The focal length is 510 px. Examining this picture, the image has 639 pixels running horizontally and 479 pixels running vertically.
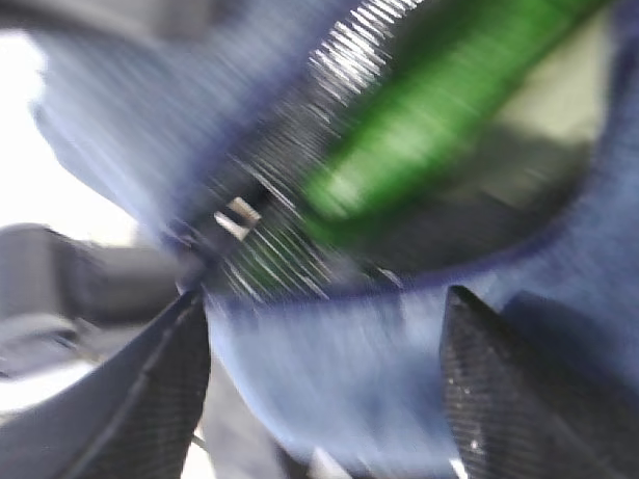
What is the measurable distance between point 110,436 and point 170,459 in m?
0.031

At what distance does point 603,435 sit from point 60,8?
14.5 cm

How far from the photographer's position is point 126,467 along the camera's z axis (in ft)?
0.245

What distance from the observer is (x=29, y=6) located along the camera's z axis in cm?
12.8

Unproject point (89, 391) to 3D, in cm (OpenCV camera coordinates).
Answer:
(-3.4, 2.3, 7.9)

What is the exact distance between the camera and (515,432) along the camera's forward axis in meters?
0.079

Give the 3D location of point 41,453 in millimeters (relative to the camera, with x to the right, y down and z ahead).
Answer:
(-33, 25, 63)

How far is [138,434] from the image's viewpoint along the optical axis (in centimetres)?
8.0

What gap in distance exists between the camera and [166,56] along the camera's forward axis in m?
0.140

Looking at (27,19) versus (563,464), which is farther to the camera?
(27,19)

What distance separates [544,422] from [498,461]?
0.068 ft

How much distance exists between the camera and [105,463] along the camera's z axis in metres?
0.067

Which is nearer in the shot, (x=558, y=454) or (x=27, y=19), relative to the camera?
(x=558, y=454)

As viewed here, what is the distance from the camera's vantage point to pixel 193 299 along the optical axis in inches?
4.33

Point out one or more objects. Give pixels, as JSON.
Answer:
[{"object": "green cucumber", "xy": [449, 101]}, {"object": "lunch box lid", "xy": [558, 101]}]

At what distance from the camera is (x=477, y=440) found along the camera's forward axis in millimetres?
97

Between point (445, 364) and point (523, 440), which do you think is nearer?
point (523, 440)
